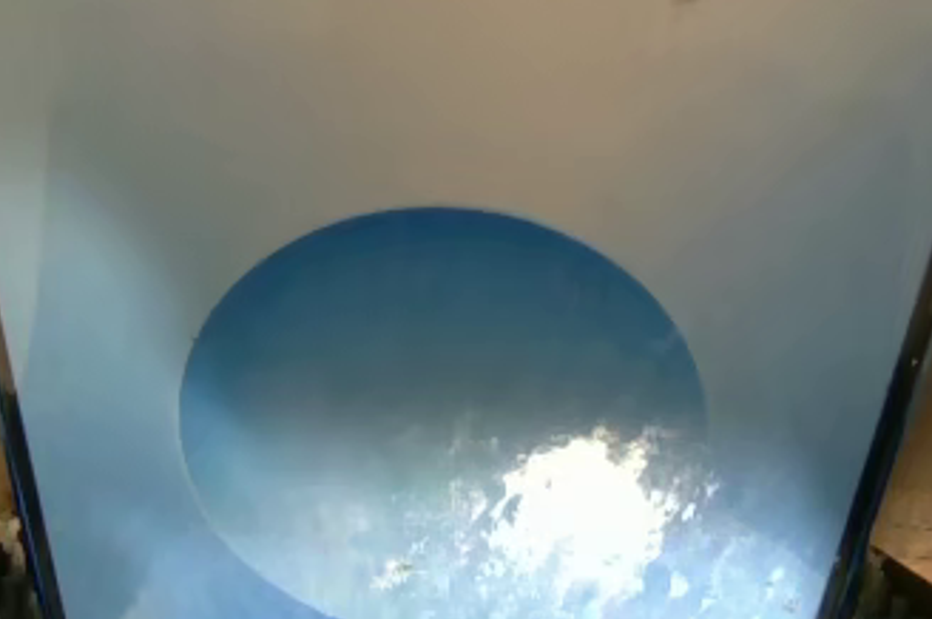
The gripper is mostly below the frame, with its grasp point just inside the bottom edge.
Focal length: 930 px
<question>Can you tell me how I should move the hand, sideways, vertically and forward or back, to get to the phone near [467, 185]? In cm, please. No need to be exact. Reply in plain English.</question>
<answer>0 cm right, 5 cm up and 1 cm back.</answer>
